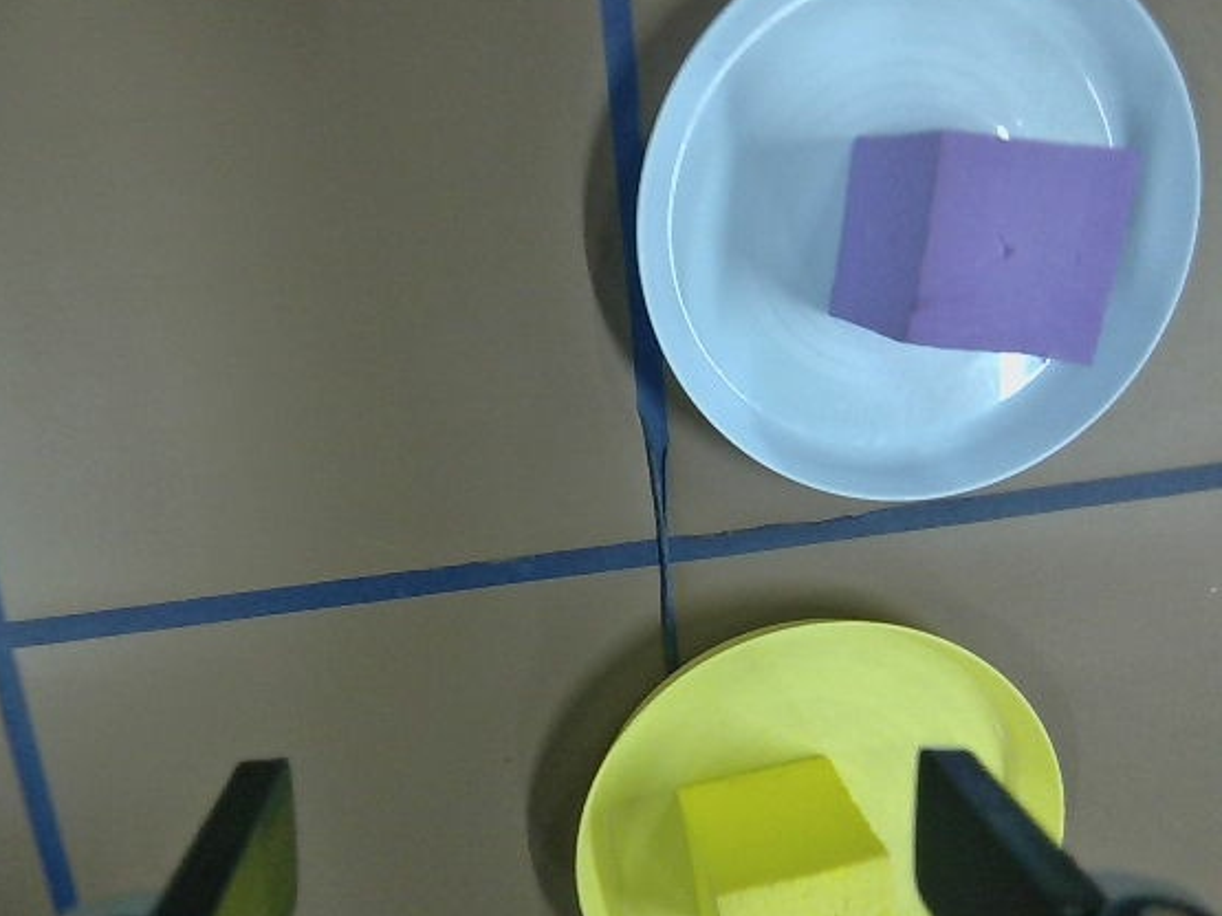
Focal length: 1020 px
Q1. Hooking the purple block at <980, 241> and towing it leftward across the picture would take it which way, toward the centre or away from the centre?
A1. Toward the centre

Q2. After a horizontal flip (left swapped with right), which half of the image would the purple block at <980, 241> be in, right or left?
A2. Left

